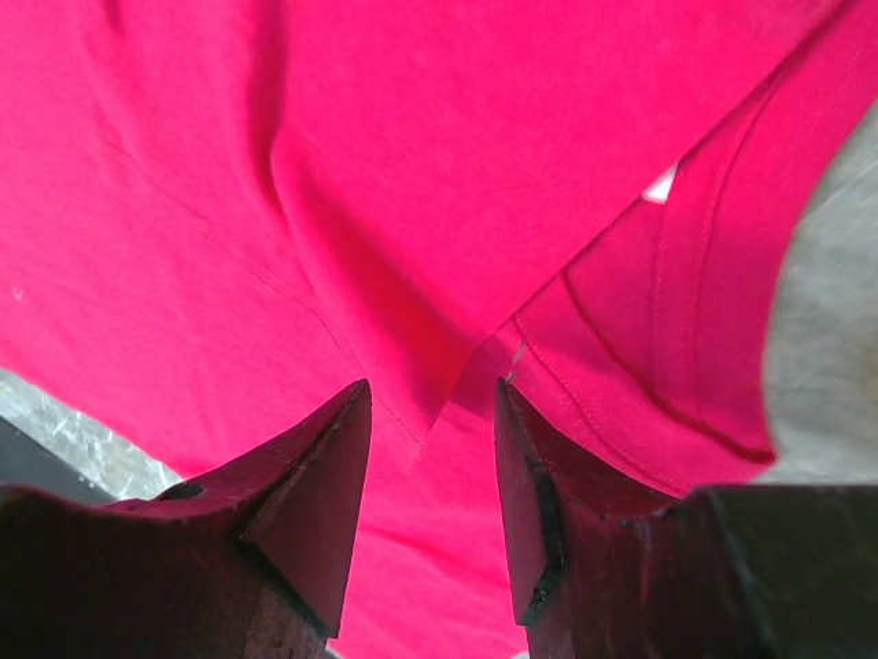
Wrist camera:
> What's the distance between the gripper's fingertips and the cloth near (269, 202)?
9.5 cm.
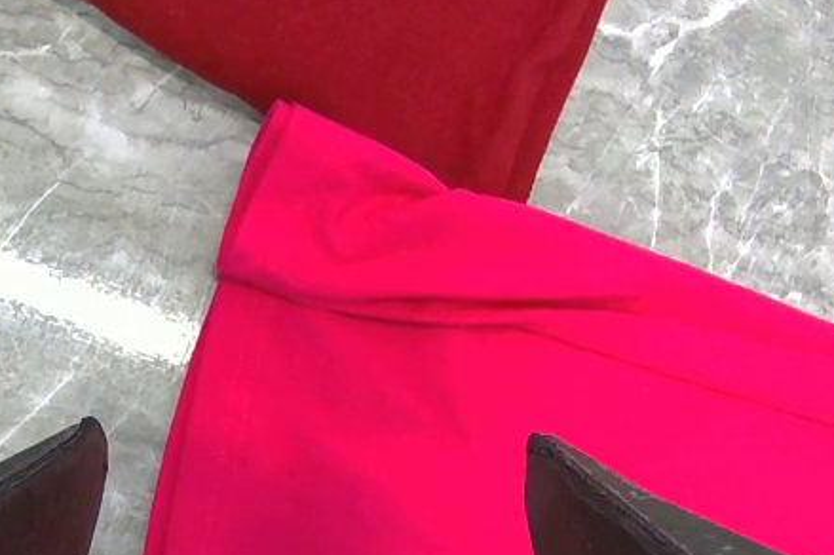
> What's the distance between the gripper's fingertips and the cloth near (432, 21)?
20.9 cm.
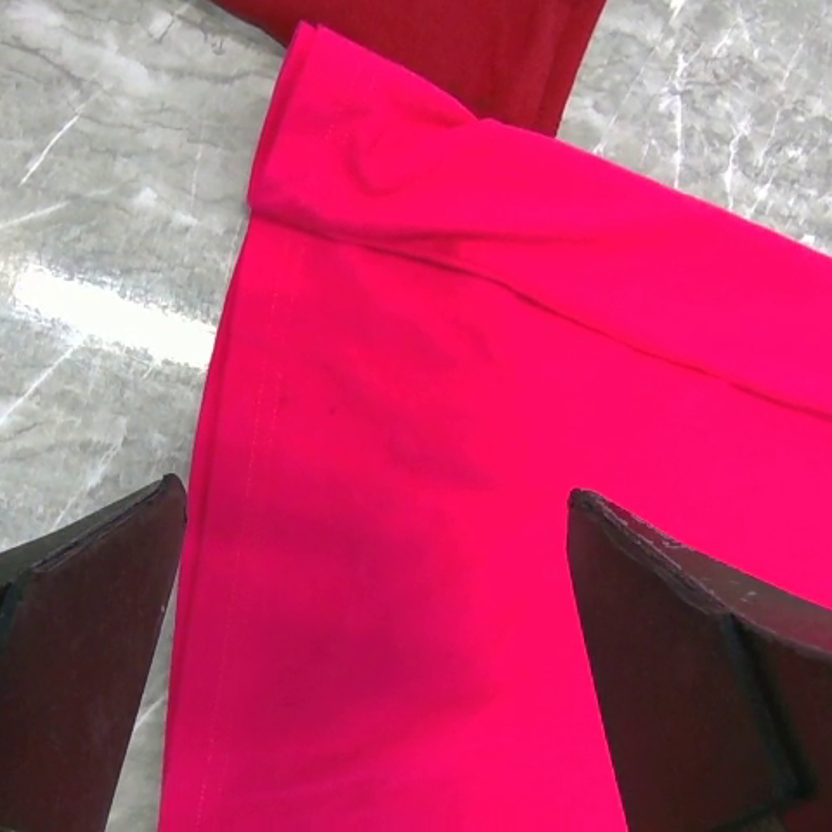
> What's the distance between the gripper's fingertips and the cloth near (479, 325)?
15.1 cm.
